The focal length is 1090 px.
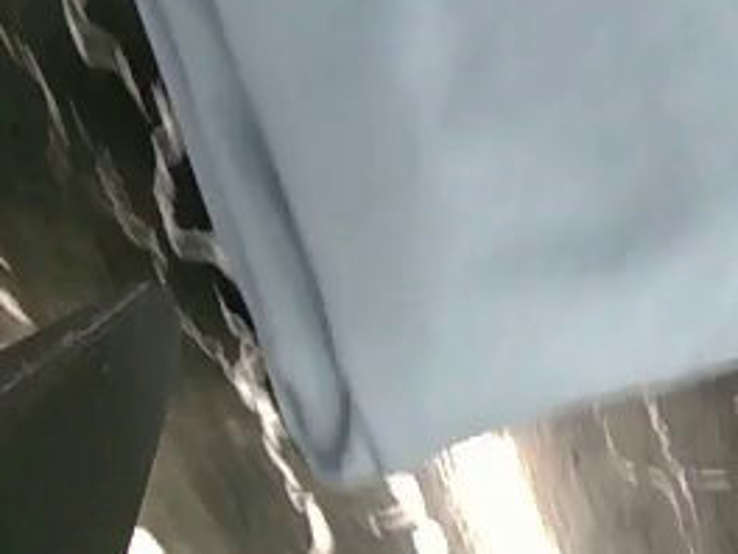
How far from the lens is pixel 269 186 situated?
0.25m

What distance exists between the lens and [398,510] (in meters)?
0.30

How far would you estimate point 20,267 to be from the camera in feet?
0.91

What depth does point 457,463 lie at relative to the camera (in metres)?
0.31

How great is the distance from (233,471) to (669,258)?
125 millimetres

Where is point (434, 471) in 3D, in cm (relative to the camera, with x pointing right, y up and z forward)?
(1.9, -5.3, 30.5)

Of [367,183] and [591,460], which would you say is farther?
[591,460]

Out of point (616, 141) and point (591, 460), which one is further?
point (591, 460)

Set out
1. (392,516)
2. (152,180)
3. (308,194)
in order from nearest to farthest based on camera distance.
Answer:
(308,194) → (152,180) → (392,516)

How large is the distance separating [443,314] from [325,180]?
41 mm

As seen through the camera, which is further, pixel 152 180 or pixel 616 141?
pixel 152 180

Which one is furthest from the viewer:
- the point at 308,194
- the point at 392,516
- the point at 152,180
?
the point at 392,516

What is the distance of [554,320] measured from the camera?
25.7 cm

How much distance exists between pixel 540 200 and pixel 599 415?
0.09 meters

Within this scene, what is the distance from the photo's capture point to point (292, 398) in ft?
0.85

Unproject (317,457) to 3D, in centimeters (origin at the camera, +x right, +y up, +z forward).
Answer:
(-1.2, -4.2, 26.6)

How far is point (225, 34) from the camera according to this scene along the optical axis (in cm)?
24.8

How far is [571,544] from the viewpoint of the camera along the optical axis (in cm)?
31.5

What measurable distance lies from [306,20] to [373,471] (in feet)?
0.35

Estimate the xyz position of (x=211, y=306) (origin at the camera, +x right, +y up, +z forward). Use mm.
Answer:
(-40, -7, 288)

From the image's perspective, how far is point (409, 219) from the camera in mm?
249

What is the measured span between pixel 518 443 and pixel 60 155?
0.14 metres

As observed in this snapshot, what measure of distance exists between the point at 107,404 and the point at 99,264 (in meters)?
0.16
